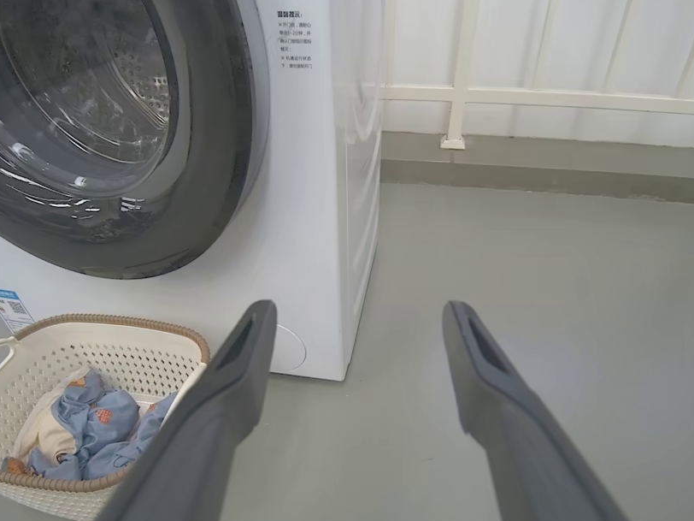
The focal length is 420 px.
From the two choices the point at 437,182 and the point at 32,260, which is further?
the point at 437,182

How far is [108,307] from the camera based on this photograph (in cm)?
60.5

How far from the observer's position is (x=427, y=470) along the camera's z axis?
528 mm

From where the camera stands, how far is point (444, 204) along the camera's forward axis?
3.643 ft

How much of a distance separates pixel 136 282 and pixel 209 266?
0.403 ft

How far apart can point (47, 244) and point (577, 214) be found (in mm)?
1098

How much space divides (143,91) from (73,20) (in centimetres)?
10.0

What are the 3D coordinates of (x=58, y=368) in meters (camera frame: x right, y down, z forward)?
(-0.406, 0.152, 0.589)

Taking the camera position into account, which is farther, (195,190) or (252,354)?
(195,190)

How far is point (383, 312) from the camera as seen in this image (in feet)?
2.517

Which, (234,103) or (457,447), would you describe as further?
(457,447)

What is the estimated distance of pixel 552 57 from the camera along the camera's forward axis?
1103 millimetres

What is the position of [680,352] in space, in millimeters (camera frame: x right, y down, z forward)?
(534, 148, 674)

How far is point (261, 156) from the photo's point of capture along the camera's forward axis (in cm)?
40.9

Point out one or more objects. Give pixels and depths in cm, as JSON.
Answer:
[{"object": "railing", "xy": [612, 99], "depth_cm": 107.9}]

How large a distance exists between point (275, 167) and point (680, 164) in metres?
1.238

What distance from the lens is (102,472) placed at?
1.608 ft

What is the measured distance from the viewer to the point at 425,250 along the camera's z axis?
93.1 centimetres
